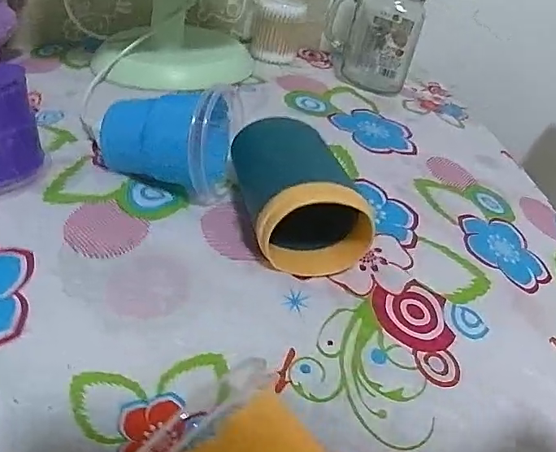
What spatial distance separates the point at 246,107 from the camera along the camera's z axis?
18.13 inches

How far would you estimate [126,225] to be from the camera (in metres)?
0.30

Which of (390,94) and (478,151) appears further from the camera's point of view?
(390,94)

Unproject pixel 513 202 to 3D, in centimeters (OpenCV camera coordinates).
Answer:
(21.8, -3.4, 43.3)

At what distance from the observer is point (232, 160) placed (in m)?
0.33

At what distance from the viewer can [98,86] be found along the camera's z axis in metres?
0.46

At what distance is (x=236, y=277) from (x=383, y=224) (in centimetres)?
12.4

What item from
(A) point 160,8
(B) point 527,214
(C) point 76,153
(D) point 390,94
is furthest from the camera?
(D) point 390,94

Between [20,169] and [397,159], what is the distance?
30.5cm

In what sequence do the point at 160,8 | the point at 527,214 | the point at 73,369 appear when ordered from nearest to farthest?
1. the point at 73,369
2. the point at 527,214
3. the point at 160,8

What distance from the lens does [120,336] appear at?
23.5 cm

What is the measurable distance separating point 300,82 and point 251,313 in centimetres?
34.8

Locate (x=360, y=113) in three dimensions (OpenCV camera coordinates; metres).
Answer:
(0.084, -0.118, 0.500)

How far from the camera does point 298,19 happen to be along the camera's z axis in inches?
21.57

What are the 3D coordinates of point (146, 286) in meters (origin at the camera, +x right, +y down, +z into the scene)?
(-0.071, 0.032, 0.264)

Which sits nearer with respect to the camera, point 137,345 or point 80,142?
point 137,345

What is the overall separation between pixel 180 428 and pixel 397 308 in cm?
14.8

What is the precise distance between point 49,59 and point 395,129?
38.2cm

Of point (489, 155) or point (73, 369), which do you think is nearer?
point (73, 369)

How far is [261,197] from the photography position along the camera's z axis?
0.28m

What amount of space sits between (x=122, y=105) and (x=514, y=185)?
367 millimetres

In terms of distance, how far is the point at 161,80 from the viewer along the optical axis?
1.540 ft

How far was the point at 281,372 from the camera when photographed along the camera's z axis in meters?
0.24
